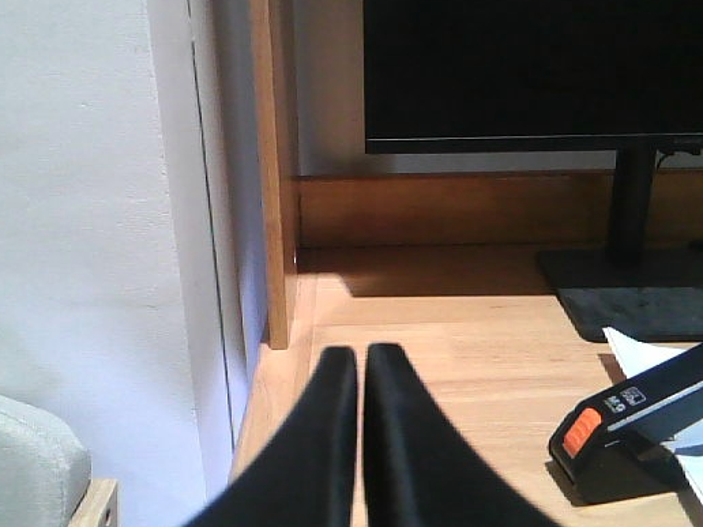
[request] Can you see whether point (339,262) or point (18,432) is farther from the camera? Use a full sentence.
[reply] Out of point (339,262) and point (18,432), the one further from the camera is point (339,262).
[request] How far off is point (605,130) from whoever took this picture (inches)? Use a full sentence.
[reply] The range from the camera to point (605,130) is 21.7in.
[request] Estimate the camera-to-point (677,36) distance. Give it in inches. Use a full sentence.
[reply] Seen from the camera, point (677,36) lies at a depth of 20.4in.
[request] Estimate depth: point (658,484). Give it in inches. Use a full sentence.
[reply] The camera is separated from point (658,484) by 16.1in.
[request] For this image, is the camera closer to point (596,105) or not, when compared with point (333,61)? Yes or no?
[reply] yes
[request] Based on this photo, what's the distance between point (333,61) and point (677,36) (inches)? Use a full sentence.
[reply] Point (677,36) lies at a distance from point (333,61) of about 13.4in.
